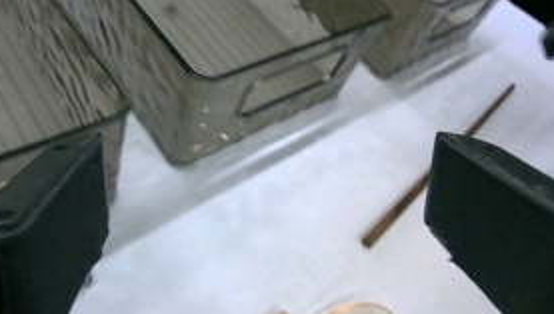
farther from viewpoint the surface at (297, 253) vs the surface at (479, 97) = the surface at (479, 97)
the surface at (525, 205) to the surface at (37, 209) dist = 8 cm
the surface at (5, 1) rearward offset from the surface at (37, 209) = 19 cm
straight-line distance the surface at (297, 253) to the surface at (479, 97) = 24 cm
